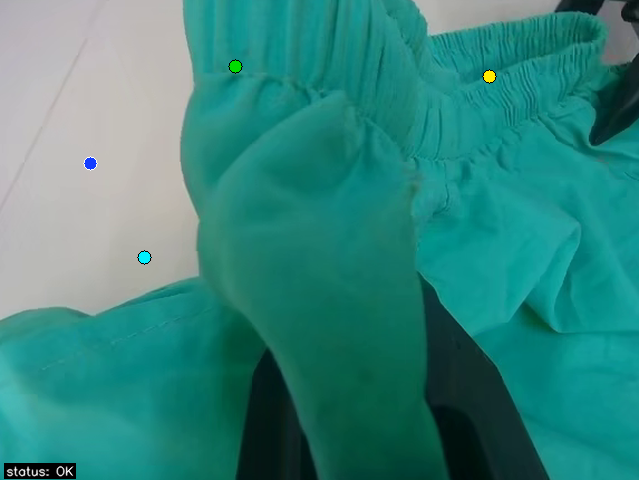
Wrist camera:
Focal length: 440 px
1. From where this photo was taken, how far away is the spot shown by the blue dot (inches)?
10.4
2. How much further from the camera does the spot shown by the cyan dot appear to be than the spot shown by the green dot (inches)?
6.0
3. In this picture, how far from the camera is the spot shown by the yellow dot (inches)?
5.8
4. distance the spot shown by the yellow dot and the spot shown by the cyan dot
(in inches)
7.0
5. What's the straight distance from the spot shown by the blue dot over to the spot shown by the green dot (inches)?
9.0
